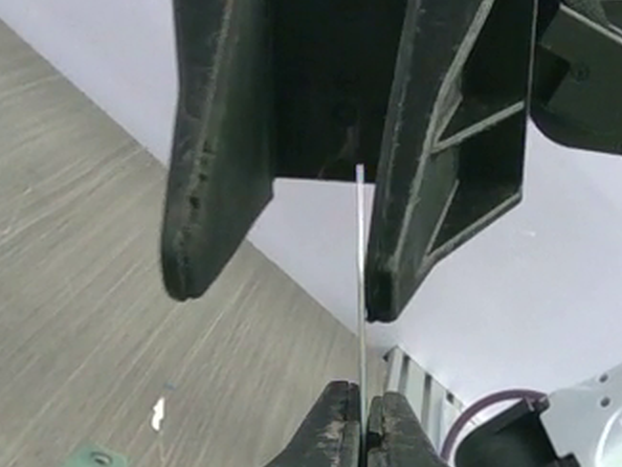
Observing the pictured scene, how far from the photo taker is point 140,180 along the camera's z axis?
2.252ft

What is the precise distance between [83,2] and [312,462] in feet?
2.259

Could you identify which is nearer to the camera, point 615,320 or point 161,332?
point 161,332

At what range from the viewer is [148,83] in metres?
0.742

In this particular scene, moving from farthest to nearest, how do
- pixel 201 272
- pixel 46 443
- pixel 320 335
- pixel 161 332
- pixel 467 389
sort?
pixel 467 389 > pixel 320 335 > pixel 161 332 > pixel 46 443 > pixel 201 272

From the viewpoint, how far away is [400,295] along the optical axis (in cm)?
14.6

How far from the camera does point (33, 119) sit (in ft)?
2.098

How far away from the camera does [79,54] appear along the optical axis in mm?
740

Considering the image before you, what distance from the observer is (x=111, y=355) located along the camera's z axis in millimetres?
497

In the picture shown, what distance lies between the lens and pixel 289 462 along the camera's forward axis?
0.103 meters

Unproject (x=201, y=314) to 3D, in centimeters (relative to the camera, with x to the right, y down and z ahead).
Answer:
(-7.7, 5.9, 59.8)

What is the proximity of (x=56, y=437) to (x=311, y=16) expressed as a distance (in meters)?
0.291

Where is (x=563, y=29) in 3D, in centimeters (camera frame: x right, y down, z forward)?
(8.2, -6.6, 26.8)

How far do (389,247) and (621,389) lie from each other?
344 millimetres

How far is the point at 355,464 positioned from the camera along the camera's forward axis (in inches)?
3.99

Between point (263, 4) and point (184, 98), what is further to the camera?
point (263, 4)

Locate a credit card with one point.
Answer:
(362,284)

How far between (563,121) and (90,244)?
14.53 inches
